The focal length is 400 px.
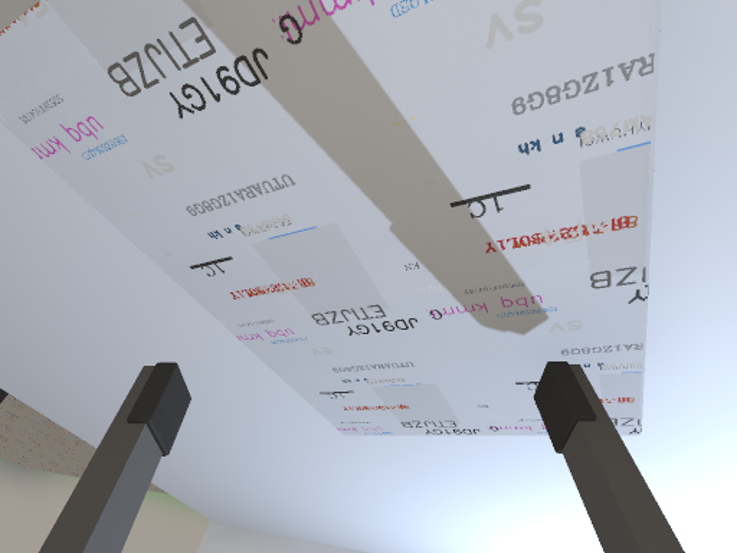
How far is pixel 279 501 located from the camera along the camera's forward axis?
0.51 m

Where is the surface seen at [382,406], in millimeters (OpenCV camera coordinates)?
(6, 58, 179)

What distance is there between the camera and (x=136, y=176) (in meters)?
0.10

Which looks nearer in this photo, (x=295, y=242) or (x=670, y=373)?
(x=295, y=242)

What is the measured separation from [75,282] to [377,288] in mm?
174

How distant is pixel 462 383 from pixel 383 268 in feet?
0.22

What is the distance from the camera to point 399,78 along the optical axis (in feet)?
0.24

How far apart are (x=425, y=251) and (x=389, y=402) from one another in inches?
3.67

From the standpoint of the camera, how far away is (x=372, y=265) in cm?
11.2

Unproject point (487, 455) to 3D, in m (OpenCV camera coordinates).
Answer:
(0.083, 0.126, 0.282)

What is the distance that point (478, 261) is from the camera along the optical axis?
0.10 meters

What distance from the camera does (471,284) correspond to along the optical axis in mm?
111

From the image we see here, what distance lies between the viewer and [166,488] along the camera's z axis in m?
0.58

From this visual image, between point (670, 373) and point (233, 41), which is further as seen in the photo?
point (670, 373)

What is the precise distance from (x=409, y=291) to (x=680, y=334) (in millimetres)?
118

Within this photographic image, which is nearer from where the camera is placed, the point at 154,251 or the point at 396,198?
the point at 396,198

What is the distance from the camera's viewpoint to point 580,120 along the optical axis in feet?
0.24
